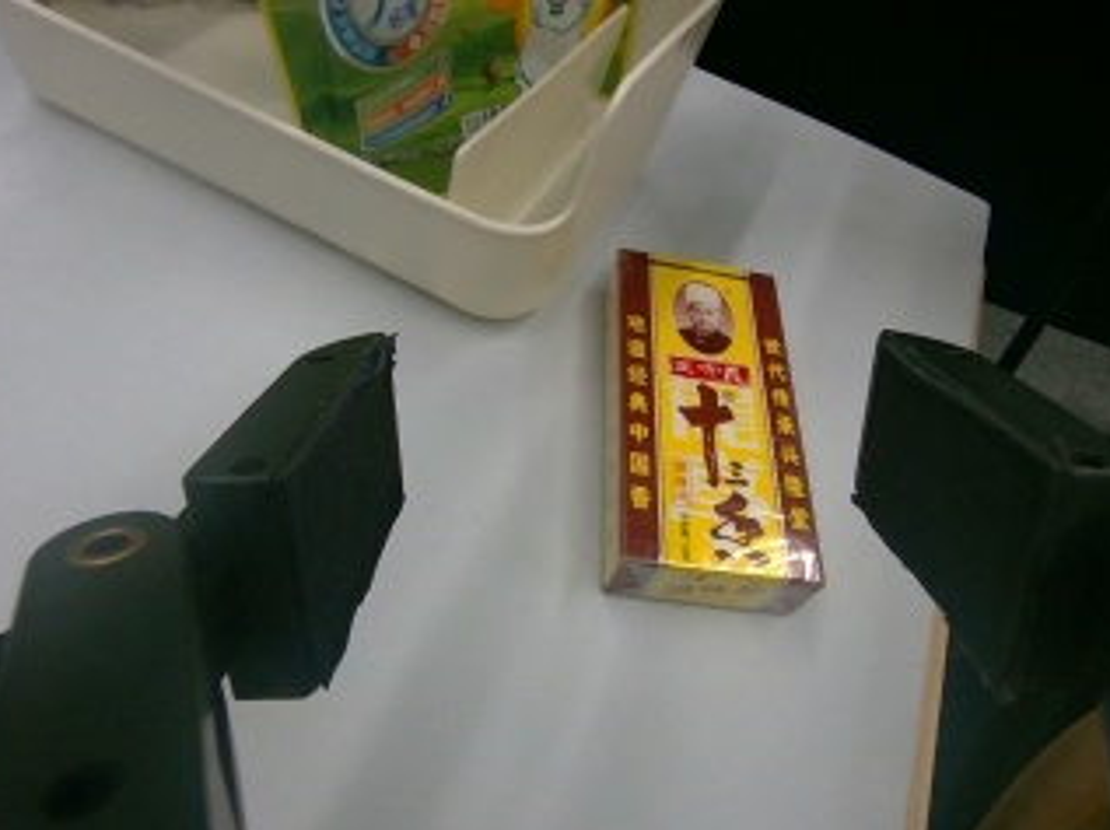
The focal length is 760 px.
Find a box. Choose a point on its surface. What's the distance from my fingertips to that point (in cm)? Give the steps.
Where the fingertips would meet: at (618, 387), depth ~ 10.8 cm
Box: at (712, 516), depth ~ 21.4 cm
Forward = object depth - fingertip depth = 21.4 - 10.8 = 10.6 cm
Right of the fingertips ~ 3.1 cm
Down from the fingertips ~ 3.2 cm
Total distance = sqrt(forward**2 + right**2 + down**2) = sqrt(10.6**2 + 3.1**2 + 3.2**2) = 11.5 cm
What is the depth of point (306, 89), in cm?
21.8
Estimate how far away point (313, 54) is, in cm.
21.1
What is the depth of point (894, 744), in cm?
21.2
